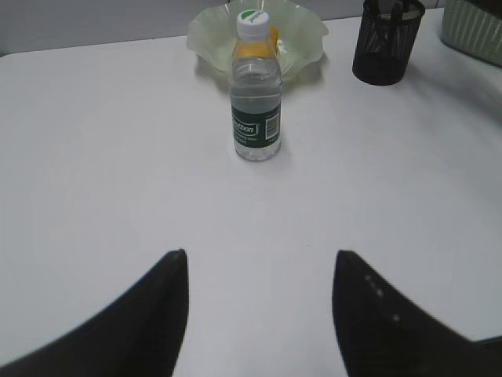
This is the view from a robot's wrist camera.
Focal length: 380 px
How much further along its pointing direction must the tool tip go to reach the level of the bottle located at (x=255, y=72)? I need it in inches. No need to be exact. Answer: 12
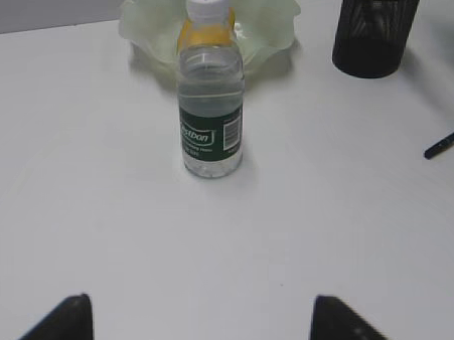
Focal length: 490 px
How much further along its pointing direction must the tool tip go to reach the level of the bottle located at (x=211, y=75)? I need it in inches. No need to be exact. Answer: 12
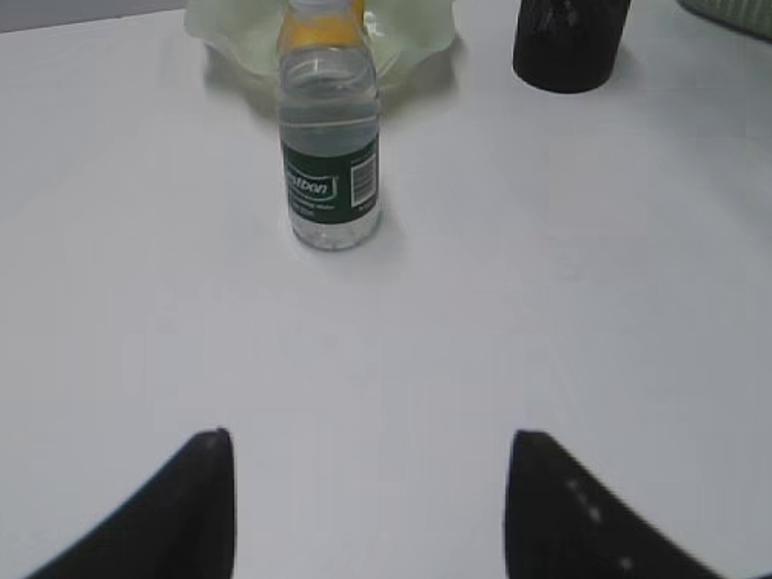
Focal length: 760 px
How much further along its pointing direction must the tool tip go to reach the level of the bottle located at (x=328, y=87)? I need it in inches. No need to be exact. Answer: 12
